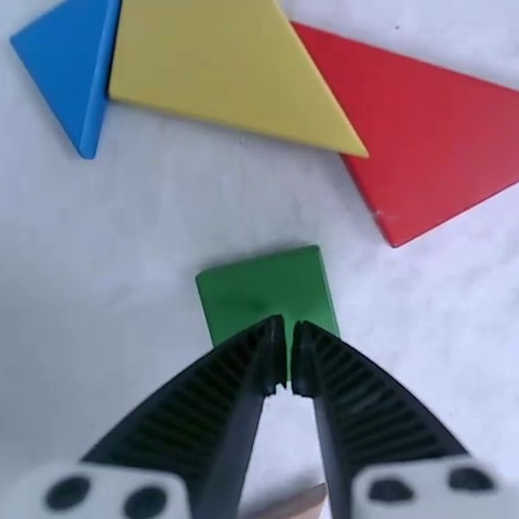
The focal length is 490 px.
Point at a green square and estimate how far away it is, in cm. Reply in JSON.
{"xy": [266, 285], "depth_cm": 13.5}
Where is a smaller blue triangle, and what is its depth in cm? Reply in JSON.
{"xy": [61, 55], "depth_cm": 12.2}
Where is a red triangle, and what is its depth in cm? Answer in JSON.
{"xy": [449, 134], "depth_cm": 12.8}
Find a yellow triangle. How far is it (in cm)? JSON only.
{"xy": [223, 70], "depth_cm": 12.2}
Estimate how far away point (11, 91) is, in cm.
12.9
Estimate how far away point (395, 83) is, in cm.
12.6
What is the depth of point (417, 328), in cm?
14.3
